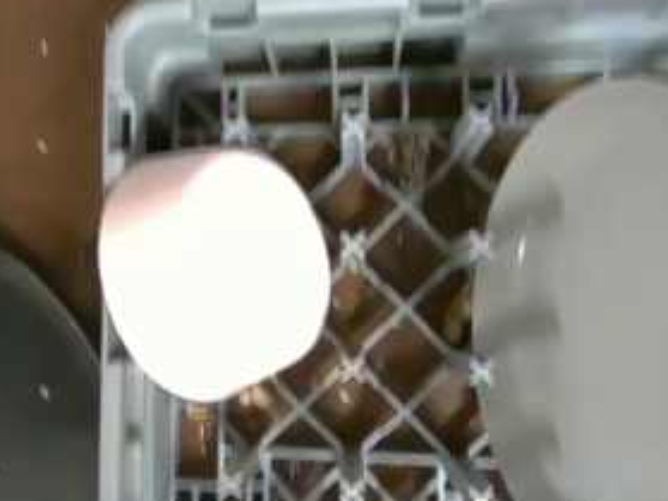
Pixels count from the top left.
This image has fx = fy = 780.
<question>depth from camera for the point at (39, 82)
Round it.</question>
<answer>45 cm</answer>
<question>Tell me how far it is between the point at (288, 99) and the point at (87, 322). Round it.</question>
<answer>17 cm</answer>
<question>Camera-wise, the point at (192, 312) or the point at (314, 435), which is closer?</question>
<answer>the point at (192, 312)</answer>
